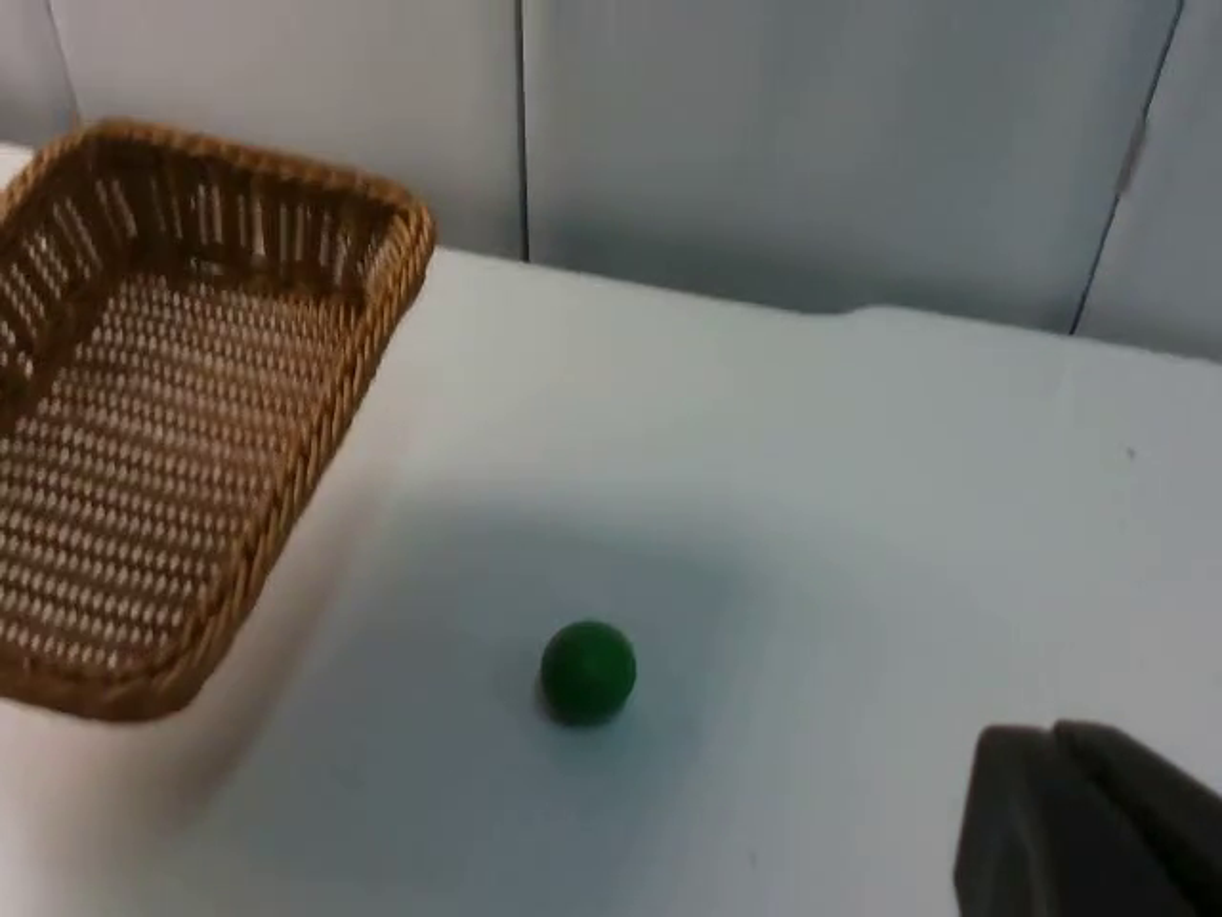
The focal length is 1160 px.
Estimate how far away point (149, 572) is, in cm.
50.9
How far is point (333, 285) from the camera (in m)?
0.618
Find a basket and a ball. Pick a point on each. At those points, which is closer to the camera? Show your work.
Basket: pixel (212, 383), depth ≈ 59.5 cm
Ball: pixel (589, 669), depth ≈ 52.1 cm
Compare the depths: 52.1 < 59.5
Closer: ball
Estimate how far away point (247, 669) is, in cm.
55.3
